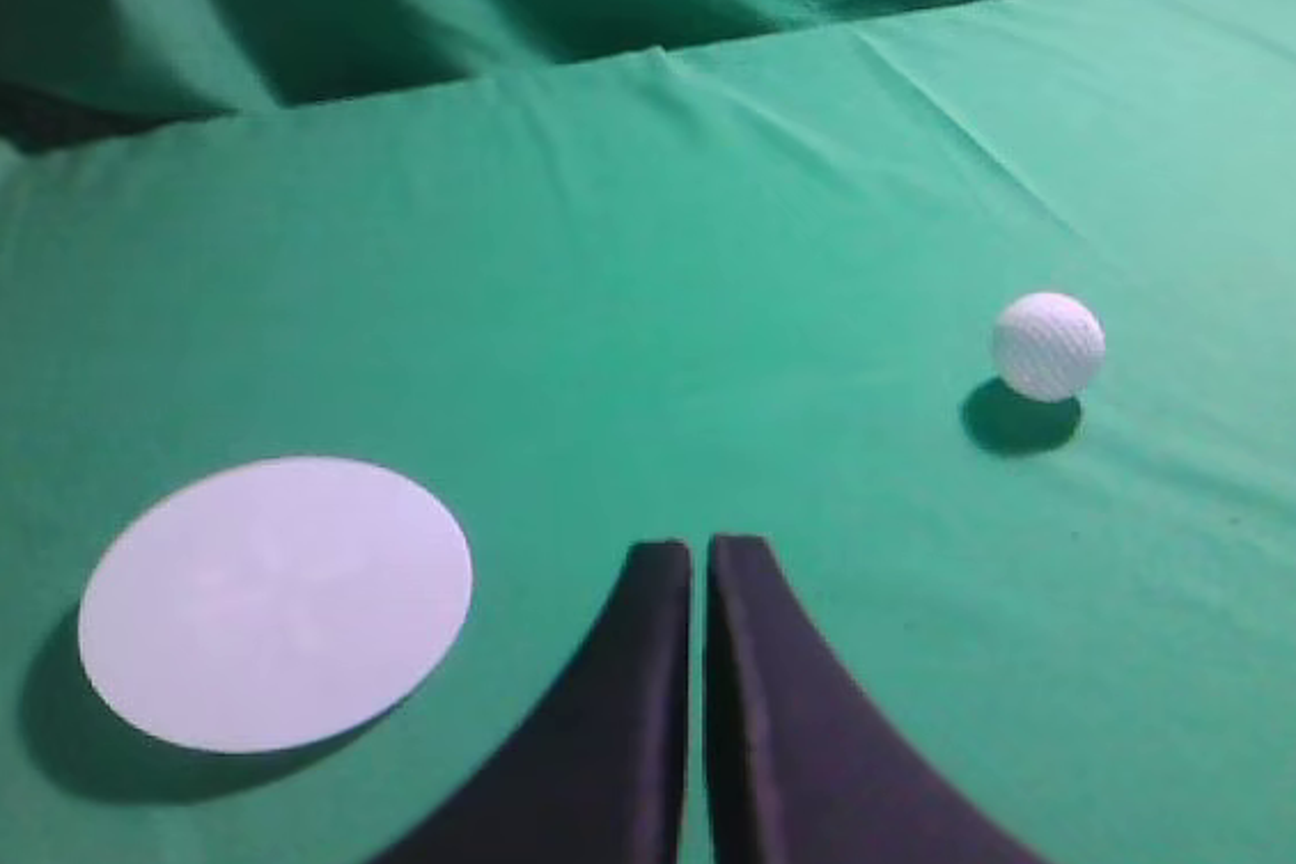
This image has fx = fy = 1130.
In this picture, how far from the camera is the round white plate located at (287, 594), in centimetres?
About 36.1 cm.
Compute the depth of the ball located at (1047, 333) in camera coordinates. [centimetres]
About 40.6 cm.
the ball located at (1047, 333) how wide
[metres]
About 0.039 m.
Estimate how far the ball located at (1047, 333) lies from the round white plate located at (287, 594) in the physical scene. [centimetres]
About 27.3 cm.
